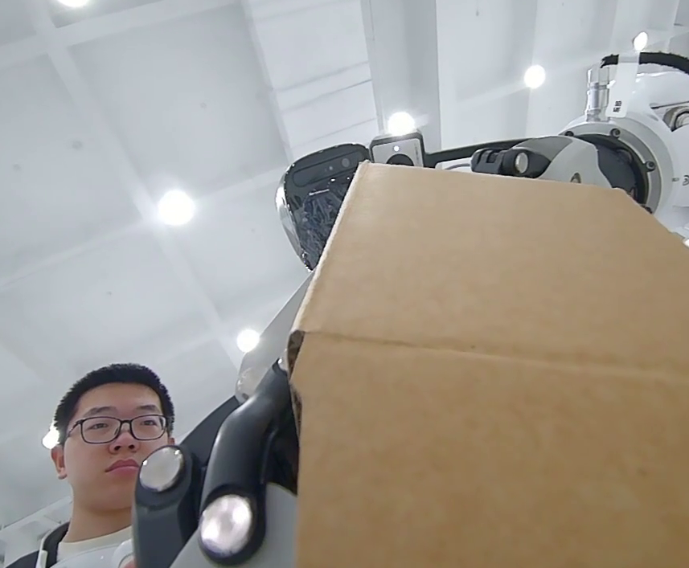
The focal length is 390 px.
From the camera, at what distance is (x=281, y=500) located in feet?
0.208

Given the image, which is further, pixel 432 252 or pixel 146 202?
pixel 146 202

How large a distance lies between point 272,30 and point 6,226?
2.850m

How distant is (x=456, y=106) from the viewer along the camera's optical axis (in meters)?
4.117

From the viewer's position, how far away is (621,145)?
0.183 meters

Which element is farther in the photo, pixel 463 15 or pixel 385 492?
pixel 463 15

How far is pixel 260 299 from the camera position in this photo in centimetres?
488.0

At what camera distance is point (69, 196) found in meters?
3.531

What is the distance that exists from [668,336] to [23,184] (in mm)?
4377

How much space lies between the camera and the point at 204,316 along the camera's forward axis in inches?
184.42

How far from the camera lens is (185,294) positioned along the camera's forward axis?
448.4 centimetres

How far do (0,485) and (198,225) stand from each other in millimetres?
4027

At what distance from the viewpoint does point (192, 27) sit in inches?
127.30

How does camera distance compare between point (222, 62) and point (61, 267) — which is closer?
point (222, 62)

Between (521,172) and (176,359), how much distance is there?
5208 mm

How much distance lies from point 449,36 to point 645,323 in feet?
14.597

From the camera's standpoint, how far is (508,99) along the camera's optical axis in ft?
14.120

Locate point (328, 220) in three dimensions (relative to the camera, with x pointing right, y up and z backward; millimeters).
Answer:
(-25, 79, -502)

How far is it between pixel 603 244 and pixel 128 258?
4556 millimetres

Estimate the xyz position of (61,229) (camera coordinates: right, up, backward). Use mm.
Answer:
(-2585, 486, -3652)

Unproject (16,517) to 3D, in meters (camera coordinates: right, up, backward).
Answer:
(-4.100, -2.923, -4.962)

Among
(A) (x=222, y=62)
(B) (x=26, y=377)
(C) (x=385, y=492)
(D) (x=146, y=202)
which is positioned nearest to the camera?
(C) (x=385, y=492)

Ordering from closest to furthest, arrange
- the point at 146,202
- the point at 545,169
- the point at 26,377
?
the point at 545,169 → the point at 146,202 → the point at 26,377
